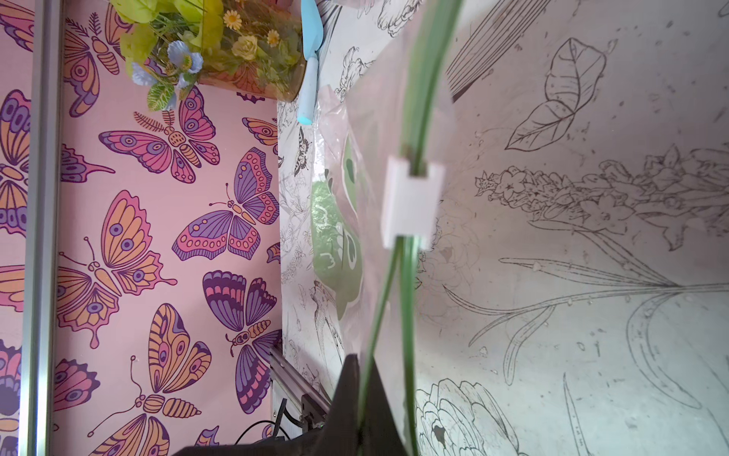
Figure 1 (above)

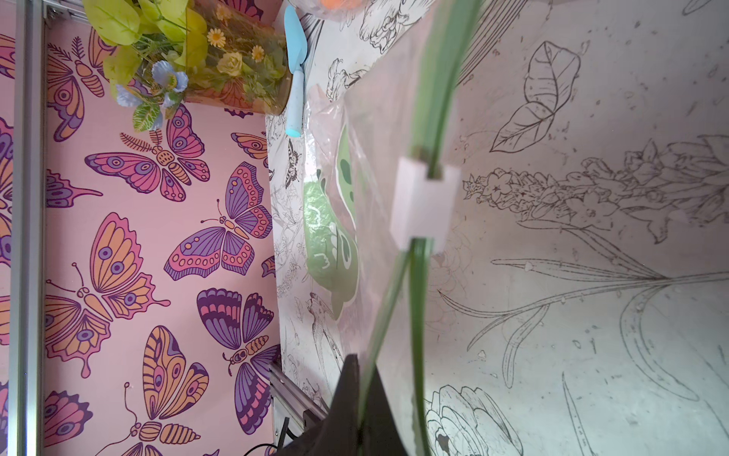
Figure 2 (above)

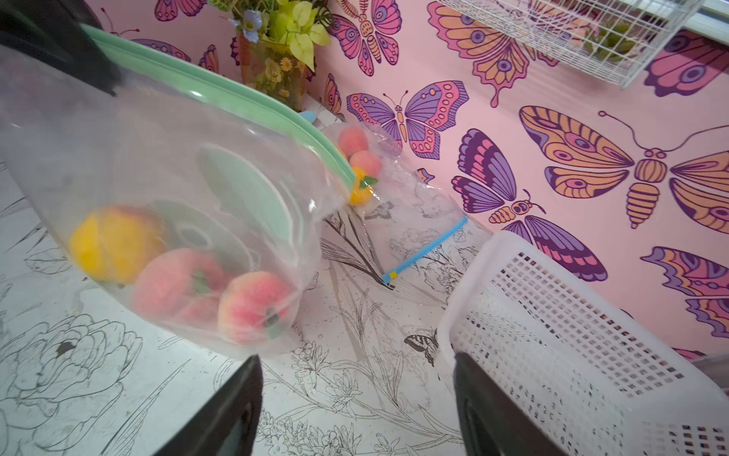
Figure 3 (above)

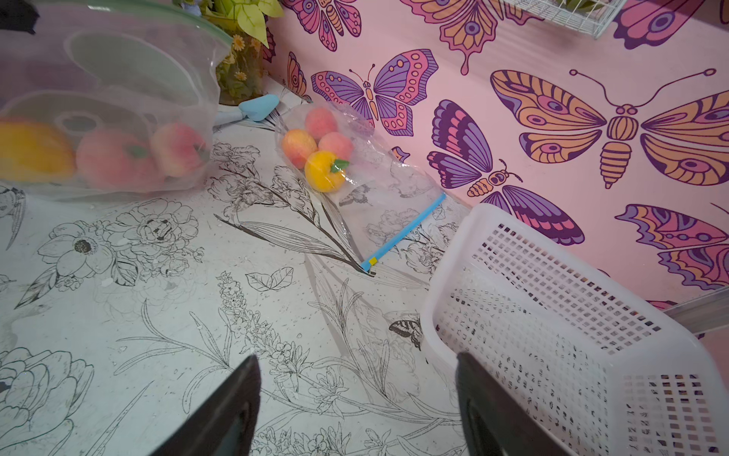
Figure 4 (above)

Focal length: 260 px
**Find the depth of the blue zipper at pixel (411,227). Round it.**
Depth: 19 in.

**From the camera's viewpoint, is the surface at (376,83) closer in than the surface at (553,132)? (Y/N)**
N

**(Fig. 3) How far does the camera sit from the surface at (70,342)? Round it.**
The surface at (70,342) sits about 11 in away.

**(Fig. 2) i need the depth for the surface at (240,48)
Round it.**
17 in or so.

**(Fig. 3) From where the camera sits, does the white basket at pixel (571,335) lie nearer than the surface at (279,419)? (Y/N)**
N

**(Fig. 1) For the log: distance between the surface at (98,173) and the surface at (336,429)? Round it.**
Estimated: 26 in.

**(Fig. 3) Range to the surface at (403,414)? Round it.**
Looks like 13 in.

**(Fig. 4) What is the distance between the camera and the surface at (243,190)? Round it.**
Maybe 18 in.

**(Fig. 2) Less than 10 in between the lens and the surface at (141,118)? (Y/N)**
N

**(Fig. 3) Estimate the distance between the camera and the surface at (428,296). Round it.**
It's roughly 17 in from the lens.

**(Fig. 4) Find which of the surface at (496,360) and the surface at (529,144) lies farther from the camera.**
The surface at (529,144), I'd say.

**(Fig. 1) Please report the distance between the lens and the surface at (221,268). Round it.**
It's roughly 24 in from the lens.

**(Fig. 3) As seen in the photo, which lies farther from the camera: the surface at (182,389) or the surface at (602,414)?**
That would be the surface at (602,414).

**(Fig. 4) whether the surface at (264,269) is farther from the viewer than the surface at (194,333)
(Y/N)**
Y

